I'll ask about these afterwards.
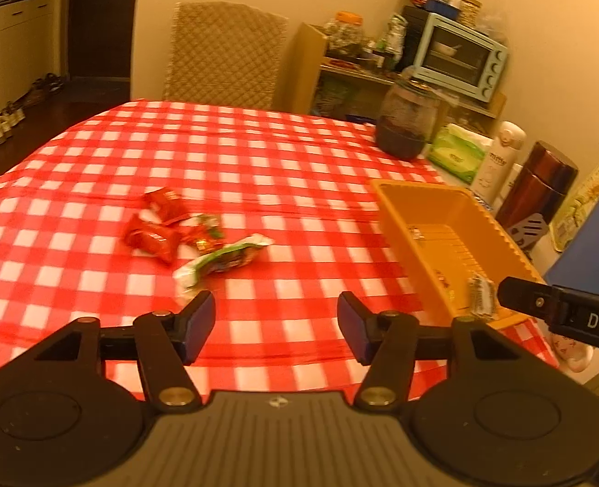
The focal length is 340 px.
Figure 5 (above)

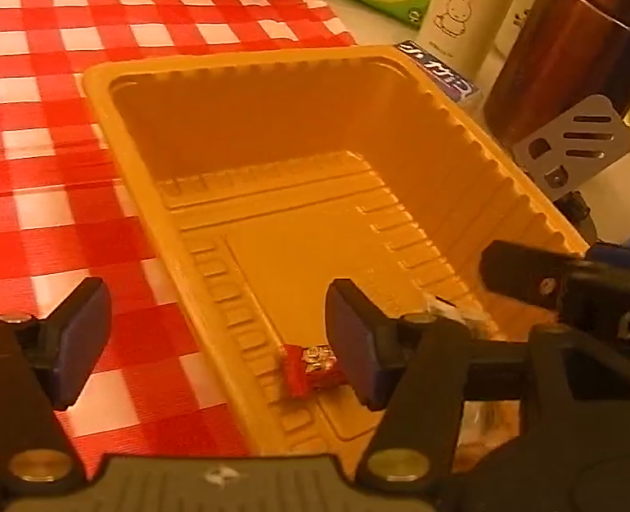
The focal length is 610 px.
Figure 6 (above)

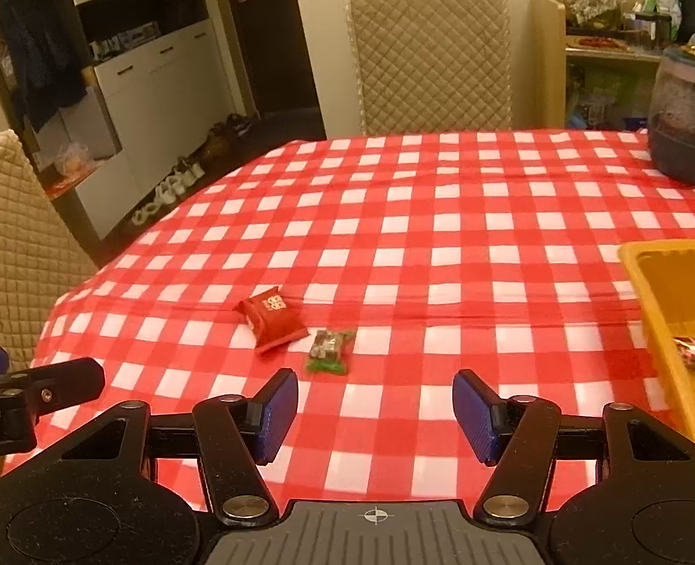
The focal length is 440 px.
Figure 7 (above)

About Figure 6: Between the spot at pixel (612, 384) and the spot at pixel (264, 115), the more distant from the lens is the spot at pixel (264, 115).
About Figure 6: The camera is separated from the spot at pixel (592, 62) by 40 centimetres.
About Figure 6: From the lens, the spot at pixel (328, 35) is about 50 centimetres away.
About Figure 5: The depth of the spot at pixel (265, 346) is 33 centimetres.
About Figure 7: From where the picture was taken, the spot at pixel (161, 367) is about 37 centimetres away.
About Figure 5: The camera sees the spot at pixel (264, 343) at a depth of 33 centimetres.
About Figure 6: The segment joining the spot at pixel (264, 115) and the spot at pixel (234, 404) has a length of 20 centimetres.
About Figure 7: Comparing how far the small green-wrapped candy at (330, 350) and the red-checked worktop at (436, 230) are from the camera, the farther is the red-checked worktop.
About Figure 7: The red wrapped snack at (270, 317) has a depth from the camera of 36 centimetres.
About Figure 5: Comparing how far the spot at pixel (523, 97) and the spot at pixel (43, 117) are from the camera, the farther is the spot at pixel (43, 117).
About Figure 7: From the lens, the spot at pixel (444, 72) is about 107 centimetres away.
